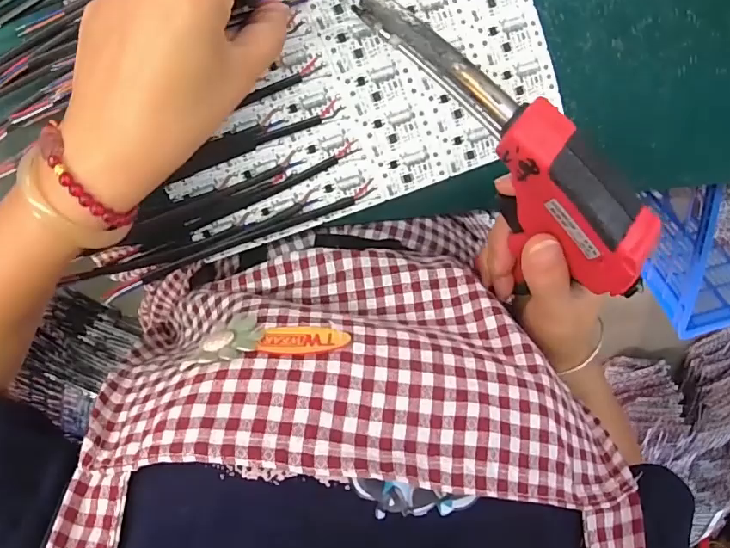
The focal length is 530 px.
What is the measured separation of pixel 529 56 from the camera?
0.883ft

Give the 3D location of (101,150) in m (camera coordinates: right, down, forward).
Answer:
(-0.102, -0.048, 0.184)

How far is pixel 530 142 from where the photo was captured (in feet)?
0.67

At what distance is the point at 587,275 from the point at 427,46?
124mm

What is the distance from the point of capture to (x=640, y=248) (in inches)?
7.83

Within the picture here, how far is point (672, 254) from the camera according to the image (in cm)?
84.3

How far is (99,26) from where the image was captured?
0.18 m

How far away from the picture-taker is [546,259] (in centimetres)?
23.7

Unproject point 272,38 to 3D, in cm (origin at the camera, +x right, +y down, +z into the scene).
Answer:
(-3.7, -10.5, 21.8)

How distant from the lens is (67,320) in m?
1.08

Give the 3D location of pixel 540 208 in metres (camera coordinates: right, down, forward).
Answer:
(0.081, -0.027, 0.230)

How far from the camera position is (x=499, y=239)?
28.4cm

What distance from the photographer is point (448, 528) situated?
19.5 cm
